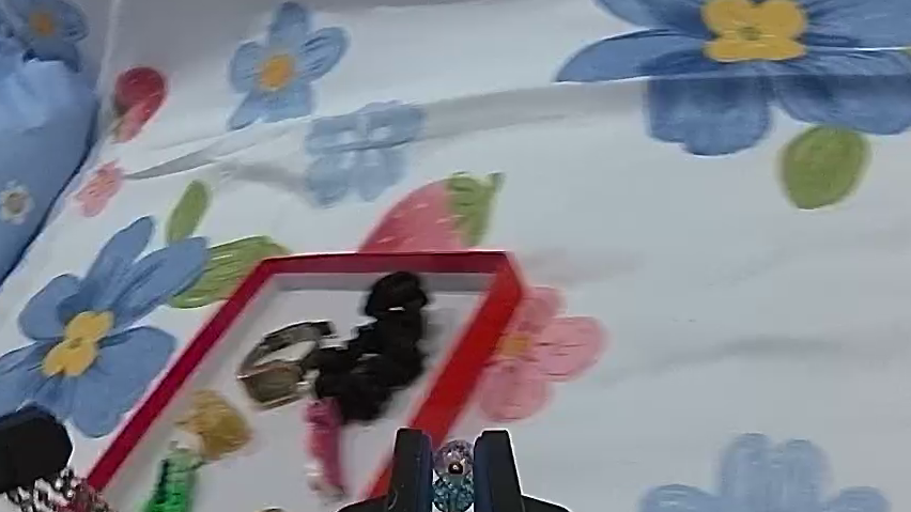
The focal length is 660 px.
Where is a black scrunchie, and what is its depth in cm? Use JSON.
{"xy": [363, 372], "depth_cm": 33.8}
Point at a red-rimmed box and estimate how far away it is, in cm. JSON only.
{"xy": [469, 353], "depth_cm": 31.3}
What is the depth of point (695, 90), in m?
0.390
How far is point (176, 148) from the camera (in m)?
0.650
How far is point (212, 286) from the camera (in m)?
0.494
